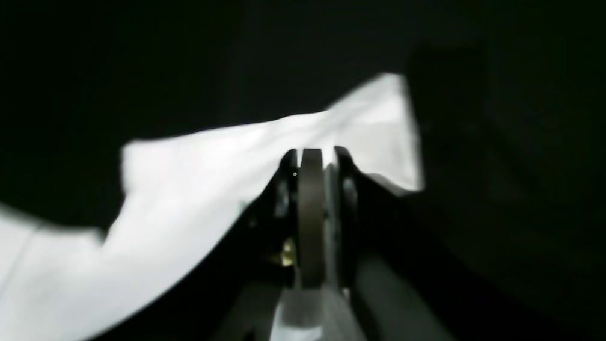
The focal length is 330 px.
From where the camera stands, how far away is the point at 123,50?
21.1 centimetres

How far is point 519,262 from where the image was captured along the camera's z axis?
0.153m

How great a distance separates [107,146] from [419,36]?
19.3 cm

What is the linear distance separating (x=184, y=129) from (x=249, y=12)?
3.08 inches

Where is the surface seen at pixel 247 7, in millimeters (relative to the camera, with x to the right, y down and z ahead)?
(-32, -96, 198)

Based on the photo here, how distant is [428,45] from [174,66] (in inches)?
5.86

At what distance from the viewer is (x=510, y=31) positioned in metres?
0.167

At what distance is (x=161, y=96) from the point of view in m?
0.203

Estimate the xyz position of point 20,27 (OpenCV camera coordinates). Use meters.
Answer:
(-0.188, -0.095, 0.230)

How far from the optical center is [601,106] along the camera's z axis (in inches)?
6.27

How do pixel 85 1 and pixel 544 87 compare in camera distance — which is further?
pixel 85 1

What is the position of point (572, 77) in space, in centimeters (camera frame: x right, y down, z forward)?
(13.8, -4.7, 16.0)

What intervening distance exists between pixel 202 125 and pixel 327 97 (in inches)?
2.94

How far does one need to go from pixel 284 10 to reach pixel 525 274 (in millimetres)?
190

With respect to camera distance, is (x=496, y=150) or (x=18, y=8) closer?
(x=496, y=150)

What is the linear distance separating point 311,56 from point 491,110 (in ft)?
0.332

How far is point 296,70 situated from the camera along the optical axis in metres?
0.188

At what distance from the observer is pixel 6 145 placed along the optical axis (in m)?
0.218

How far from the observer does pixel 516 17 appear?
0.168m

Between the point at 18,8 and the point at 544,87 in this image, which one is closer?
the point at 544,87

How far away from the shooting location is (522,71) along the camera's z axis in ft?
0.540
